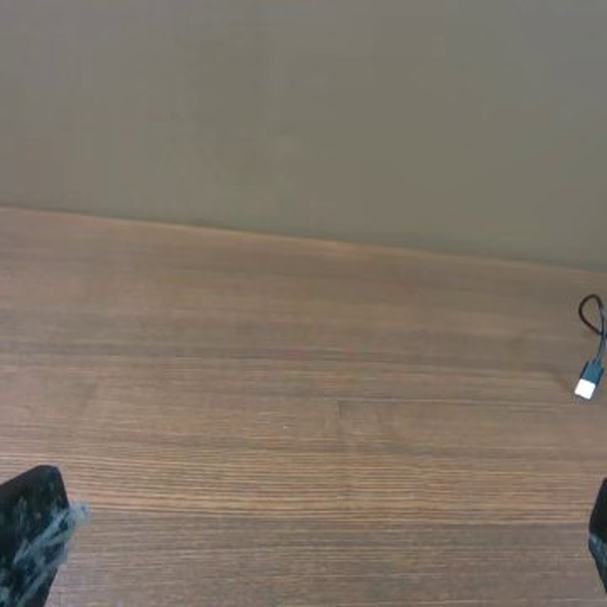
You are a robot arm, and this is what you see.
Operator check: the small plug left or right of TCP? right
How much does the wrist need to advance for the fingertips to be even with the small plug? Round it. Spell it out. thirty-one centimetres
